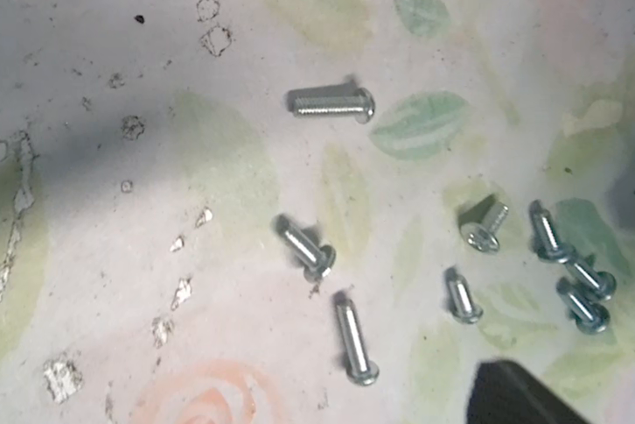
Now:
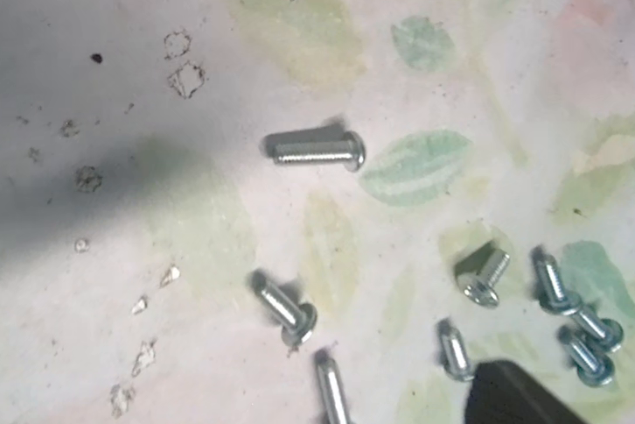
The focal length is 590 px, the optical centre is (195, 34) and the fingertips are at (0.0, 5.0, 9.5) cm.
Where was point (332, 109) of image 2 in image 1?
[344, 69]
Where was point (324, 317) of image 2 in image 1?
[341, 260]
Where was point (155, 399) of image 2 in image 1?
[191, 332]
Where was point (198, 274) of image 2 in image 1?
[228, 217]
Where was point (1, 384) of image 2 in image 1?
[57, 311]
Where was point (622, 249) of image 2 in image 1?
[611, 207]
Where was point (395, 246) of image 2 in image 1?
[403, 197]
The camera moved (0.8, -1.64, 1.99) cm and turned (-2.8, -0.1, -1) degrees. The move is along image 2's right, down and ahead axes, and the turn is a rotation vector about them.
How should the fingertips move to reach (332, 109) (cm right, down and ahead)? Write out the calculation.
Match in image 1: (344, 69)
Lens distortion: small
Without the rotation = (344, 69) rotated by (2.8, 0.1, 1) degrees = (344, 43)
Parallax in y = 43 - 109 = -66 px
Pixels from centre = 43 - 34 = 9 px
Depth = (focal length * move down - pixels from centre * move ahead) / parallax = (590 * (-1.64) - 9 * 1.99) / (-66) = (-967.6 - 17.91) / (-66) = -985.51 / (-66) = 14.9 cm
Right of the camera = (x - centre x) * depth / focal length = (332 - 195) * 14.9 / 590 = 3.5 cm
Down from the camera = (y - centre y) * depth / focal length = (109 - 34) * 14.9 / 590 = 1.9 cm
Offset = (right, down, depth) - fingertips = (3.5, 1.9, 14.9) - (0.0, 5.0, 9.5) = (3.5, -3.1, 5.4) cm
Would the fingertips close on that exact spot? no
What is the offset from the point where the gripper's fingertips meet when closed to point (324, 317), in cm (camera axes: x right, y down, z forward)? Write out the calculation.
Match in image 1: (341, 260)
Lens distortion: small
Without the rotation = (341, 260) rotated by (2.8, 0.1, 1) degrees = (336, 230)
Parallax in y = 230 - 317 = -87 px
Pixels from centre = 230 - 34 = 196 px
Depth = (focal length * move down - pixels from centre * move ahead) / parallax = (590 * (-1.64) - 196 * 1.99) / (-87) = (-967.6 - 390.04) / (-87) = -1357.64 / (-87) = 15.6 cm
Right of the camera ≈ 3.4 cm
Down from the camera ≈ 7.0 cm
Offset = (right, down, depth) - fingertips = (3.4, 7.0, 15.6) - (0.0, 5.0, 9.5) = (3.4, 2.0, 6.1) cm
Would the fingertips close on that exact spot? no
